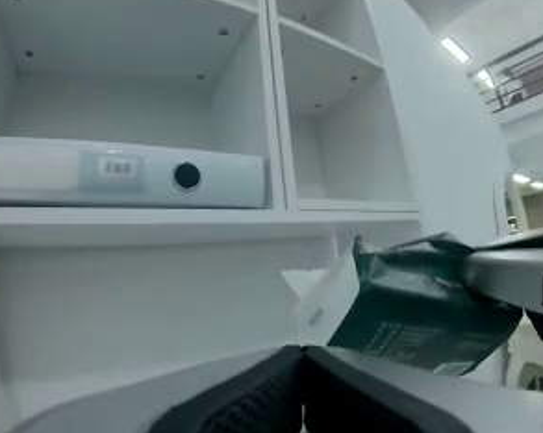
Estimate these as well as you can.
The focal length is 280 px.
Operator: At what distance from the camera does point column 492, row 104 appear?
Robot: 326.8 centimetres
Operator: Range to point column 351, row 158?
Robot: 60.5 centimetres
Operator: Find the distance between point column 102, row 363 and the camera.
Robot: 40.4 centimetres
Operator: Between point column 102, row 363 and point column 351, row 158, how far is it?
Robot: 62.8 centimetres
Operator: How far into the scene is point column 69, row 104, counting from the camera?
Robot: 43.7 centimetres
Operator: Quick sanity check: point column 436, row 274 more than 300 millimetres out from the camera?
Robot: No
